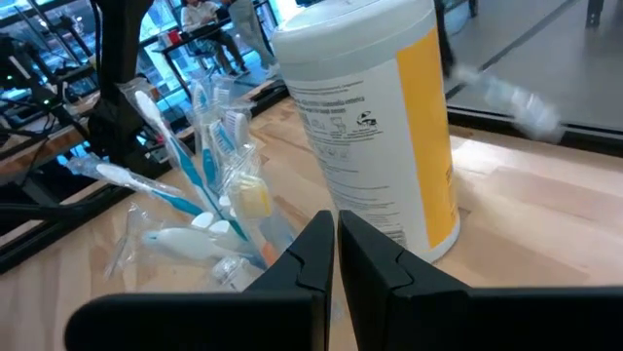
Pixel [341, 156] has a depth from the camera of 222 mm.
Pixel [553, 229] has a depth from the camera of 264 mm.
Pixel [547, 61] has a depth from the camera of 2039 mm.
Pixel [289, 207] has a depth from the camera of 409 mm.
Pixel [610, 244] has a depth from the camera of 240 mm.
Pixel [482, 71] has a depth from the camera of 2227 mm.
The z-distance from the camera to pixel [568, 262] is 239 mm.
